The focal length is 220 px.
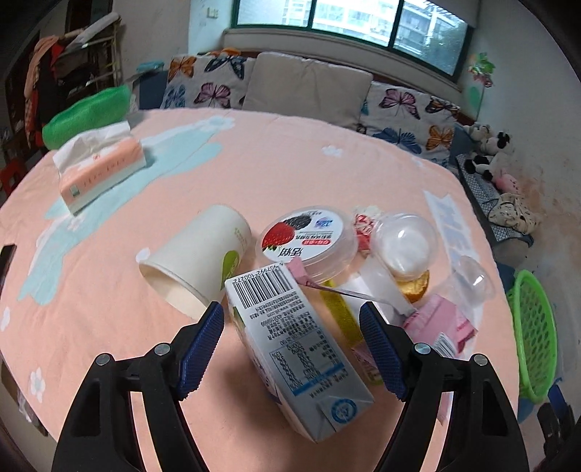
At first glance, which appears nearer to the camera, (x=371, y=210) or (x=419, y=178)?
(x=371, y=210)

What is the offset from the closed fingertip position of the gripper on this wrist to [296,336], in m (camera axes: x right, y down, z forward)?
(0.004, 0.014, -0.015)

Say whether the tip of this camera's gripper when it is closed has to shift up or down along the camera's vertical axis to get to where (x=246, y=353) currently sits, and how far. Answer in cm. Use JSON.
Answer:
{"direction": "down", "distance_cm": 5.0}

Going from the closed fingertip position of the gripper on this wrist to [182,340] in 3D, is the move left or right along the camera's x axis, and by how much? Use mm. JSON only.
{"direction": "left", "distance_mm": 43}

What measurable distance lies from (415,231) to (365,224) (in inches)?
1.95

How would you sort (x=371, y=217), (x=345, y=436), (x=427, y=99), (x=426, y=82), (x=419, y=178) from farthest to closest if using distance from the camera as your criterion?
1. (x=426, y=82)
2. (x=427, y=99)
3. (x=419, y=178)
4. (x=371, y=217)
5. (x=345, y=436)

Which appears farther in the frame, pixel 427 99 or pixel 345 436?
pixel 427 99

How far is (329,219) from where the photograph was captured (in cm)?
19.8

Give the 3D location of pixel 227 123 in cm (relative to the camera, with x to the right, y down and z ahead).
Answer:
(-13.3, -26.4, 41.5)

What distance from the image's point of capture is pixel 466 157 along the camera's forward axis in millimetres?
950

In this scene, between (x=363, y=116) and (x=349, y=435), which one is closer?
(x=349, y=435)

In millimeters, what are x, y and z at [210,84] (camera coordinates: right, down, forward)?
(-400, -820, 856)

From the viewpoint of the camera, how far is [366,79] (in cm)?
80.3

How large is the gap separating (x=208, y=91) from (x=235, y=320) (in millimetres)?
1173

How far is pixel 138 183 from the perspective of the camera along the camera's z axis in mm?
275

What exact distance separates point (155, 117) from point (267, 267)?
0.564 meters

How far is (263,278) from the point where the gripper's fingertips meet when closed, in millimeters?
23

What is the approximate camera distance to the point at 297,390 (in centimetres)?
9.7

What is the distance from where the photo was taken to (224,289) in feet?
0.517

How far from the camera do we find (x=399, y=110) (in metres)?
0.846

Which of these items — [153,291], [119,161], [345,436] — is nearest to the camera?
[345,436]

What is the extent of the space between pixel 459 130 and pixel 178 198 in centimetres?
145.2

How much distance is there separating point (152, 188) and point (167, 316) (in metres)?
0.198

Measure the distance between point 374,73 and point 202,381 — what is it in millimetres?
1853

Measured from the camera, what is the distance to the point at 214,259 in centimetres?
15.1

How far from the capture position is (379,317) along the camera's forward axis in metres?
0.097

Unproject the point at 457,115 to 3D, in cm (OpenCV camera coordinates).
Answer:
(92.4, -72.5, 80.3)
